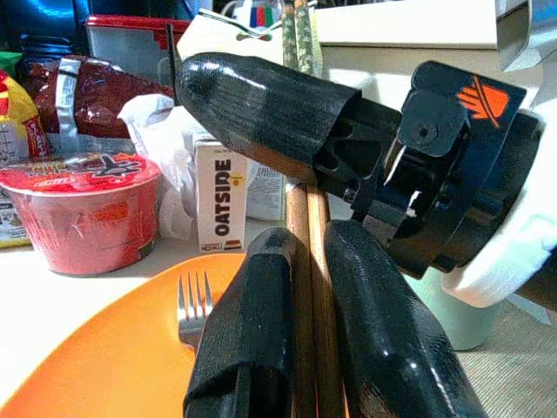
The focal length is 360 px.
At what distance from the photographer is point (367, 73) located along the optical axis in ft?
1.325

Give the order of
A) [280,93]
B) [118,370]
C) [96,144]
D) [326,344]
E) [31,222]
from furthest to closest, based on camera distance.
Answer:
[96,144], [31,222], [118,370], [280,93], [326,344]

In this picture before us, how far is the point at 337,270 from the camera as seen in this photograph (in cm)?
8.1

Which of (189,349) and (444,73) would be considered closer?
(444,73)

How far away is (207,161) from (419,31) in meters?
0.221

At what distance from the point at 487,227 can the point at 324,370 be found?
5.7 cm

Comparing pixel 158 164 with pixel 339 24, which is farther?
pixel 339 24

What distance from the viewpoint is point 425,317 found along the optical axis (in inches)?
2.42

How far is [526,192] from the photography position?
0.289ft

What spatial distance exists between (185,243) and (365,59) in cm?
28.7

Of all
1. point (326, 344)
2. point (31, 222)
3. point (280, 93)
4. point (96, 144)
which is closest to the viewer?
point (326, 344)

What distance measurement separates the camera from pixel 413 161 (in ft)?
0.309

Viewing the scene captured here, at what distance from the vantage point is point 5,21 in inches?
15.51

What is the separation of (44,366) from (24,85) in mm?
325

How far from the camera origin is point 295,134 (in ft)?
0.334

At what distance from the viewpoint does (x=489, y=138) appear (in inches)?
3.48

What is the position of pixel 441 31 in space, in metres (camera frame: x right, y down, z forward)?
(0.137, -0.149, 0.294)

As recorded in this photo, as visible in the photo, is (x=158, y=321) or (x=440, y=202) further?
(x=158, y=321)

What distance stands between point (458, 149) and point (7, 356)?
278 mm

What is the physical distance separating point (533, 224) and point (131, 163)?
32.3 centimetres

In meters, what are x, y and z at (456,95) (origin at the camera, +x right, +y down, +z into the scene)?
(0.046, -0.029, 0.090)

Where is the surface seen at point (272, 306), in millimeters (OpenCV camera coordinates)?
(-1, 18, 64)

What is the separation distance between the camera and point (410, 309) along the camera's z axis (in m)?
0.062
